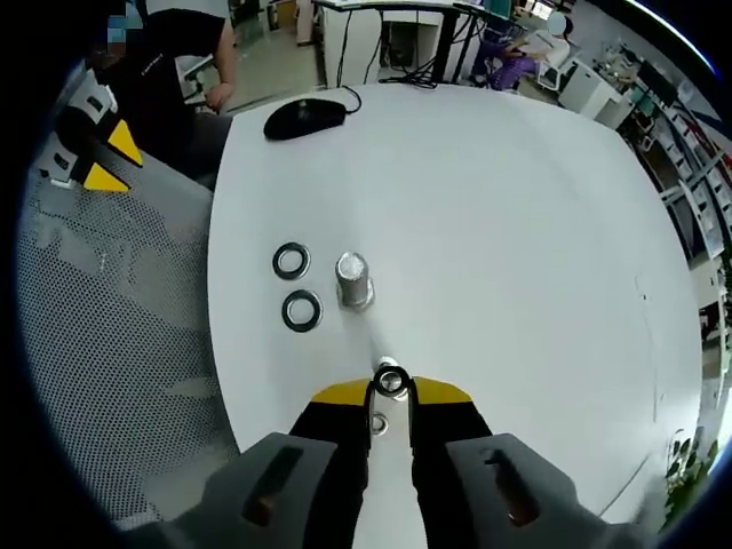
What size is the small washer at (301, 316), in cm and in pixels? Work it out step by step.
True size ≈ 3.6 cm
Edge pixels: (301, 289), (301, 332)
Size in pixels = 332 - 289 = 43 px
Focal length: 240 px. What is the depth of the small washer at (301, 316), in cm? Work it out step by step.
Distance from the camera = focal length · true size / size in pixels = 240 · 3.6 / 43 = 20.1 cm
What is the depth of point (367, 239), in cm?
21.7
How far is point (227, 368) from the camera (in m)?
0.170
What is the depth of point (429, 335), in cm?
19.1
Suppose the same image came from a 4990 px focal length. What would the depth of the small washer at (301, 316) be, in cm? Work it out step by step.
Distance from the camera = focal length · true size / size in pixels = 4990 · 3.6 / 43 = 417.8 cm
